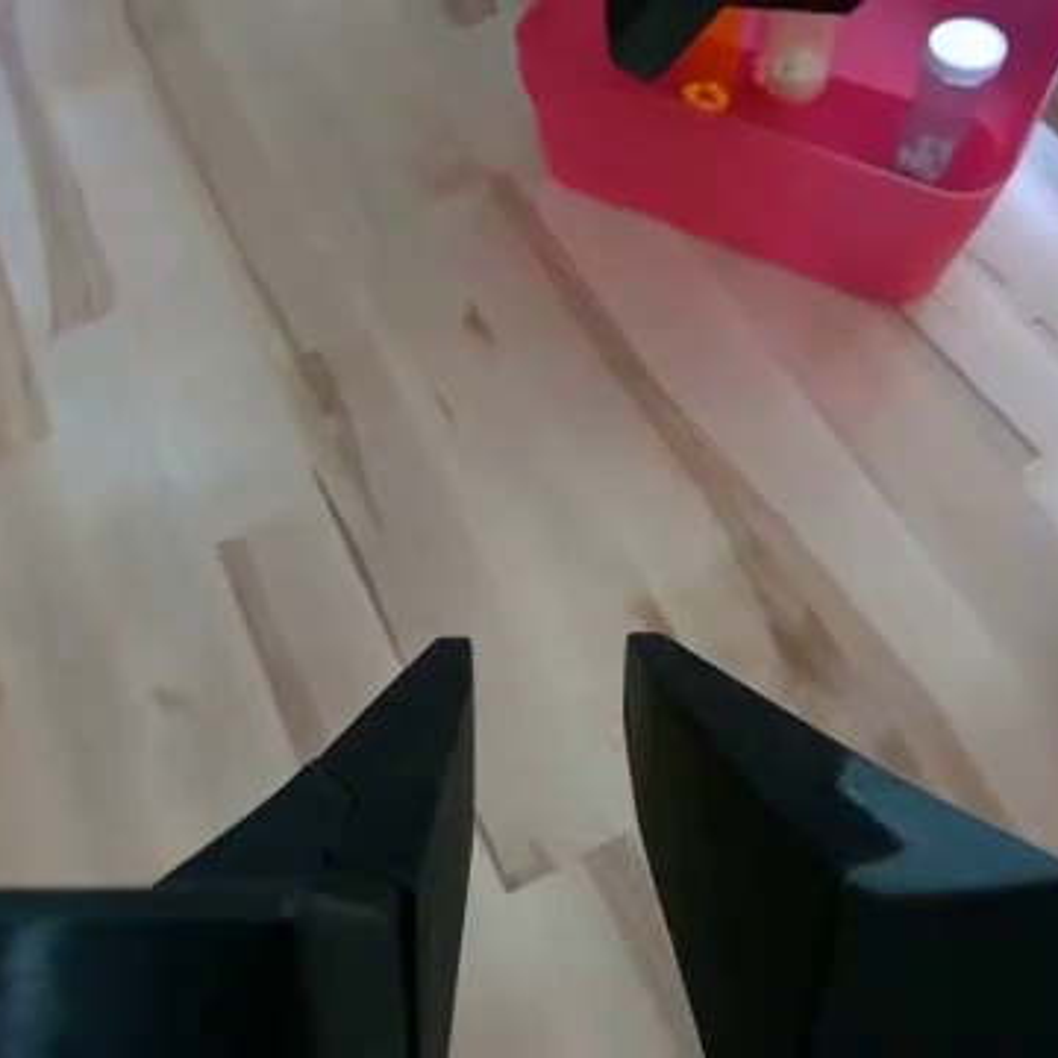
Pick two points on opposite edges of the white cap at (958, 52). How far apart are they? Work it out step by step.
Real size: about 2.6 cm
Opposite edges: (930, 52), (1006, 52)
Size in the image = 1006 - 930 = 76 px
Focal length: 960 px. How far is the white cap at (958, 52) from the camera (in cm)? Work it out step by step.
Depth = focal length * real size / size in the image = 960 * 2.6 / 76 = 32.8 cm
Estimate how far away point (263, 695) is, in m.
0.326
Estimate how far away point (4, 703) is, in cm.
33.5
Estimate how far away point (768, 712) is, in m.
0.084
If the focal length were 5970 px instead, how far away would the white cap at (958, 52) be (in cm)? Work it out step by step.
Depth = focal length * real size / size in the image = 5970 * 2.6 / 76 = 204.2 cm
